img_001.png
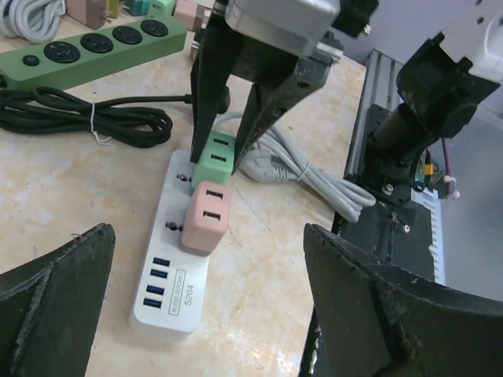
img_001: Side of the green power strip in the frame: left.
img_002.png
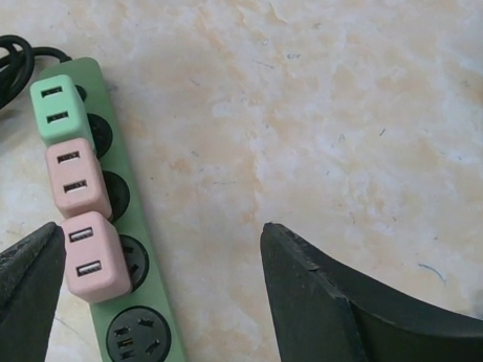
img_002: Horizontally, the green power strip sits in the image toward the left.
